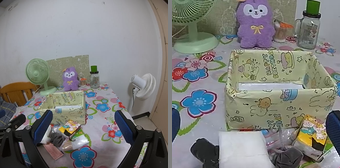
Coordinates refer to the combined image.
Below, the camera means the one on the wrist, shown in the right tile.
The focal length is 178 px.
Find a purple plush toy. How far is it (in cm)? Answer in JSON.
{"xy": [255, 21], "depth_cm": 63.3}
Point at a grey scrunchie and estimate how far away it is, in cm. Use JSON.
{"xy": [286, 162], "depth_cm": 21.6}
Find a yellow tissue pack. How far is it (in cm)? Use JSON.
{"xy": [311, 133], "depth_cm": 24.8}
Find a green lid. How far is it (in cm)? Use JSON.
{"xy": [313, 7], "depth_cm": 60.5}
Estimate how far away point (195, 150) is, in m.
0.25
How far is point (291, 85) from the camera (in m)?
0.43
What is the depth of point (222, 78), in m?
0.47
